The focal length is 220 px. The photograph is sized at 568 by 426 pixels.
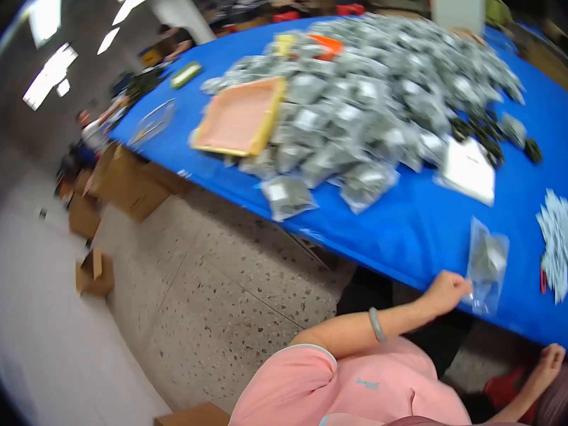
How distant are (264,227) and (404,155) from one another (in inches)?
43.45

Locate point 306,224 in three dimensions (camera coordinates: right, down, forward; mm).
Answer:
(49, 25, 485)

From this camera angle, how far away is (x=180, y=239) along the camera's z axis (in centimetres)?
169.8

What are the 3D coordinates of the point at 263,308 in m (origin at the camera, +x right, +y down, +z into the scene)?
(-0.123, 0.567, 1.201)

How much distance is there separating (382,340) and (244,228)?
1280mm

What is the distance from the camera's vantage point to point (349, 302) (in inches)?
23.39

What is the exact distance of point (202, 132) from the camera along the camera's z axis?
0.76m

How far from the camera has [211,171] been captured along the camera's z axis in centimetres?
70.0

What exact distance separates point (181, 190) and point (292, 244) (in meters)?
1.10

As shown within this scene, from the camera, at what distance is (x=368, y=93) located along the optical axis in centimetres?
42.3

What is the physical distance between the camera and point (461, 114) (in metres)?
0.46

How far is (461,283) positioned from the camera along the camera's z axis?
27.4 centimetres

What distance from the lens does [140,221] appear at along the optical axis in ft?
6.84

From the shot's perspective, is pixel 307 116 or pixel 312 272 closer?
pixel 307 116

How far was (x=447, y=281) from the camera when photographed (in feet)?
0.93

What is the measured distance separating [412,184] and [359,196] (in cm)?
13.4

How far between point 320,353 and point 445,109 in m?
0.62

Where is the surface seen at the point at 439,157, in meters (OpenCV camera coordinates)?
(0.343, -0.126, 0.382)

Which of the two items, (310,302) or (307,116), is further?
(310,302)

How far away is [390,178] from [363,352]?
13.73 inches
